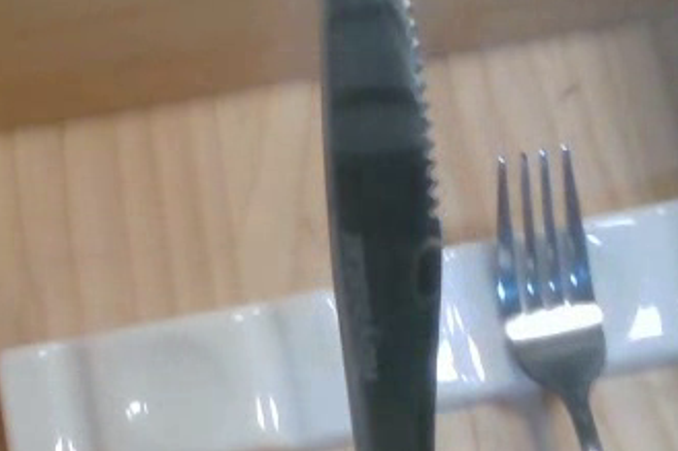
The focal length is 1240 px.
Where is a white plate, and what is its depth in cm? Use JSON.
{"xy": [217, 388], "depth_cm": 35.8}
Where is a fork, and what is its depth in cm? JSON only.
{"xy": [553, 316], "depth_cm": 35.0}
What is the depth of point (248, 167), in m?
0.40
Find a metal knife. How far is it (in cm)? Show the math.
Pixel: (374, 99)
Opposite edges: (329, 189), (434, 181)
Span in the image = sqrt((434 - 329)^2 + (189 - 181)^2) = 105 px
Physical span ≈ 1.3 cm
Distance = focal length * physical span / span in the image = 1240 * 1.3 / 105 = 15.4 cm
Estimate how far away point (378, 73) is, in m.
0.15
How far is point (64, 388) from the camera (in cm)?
36.1
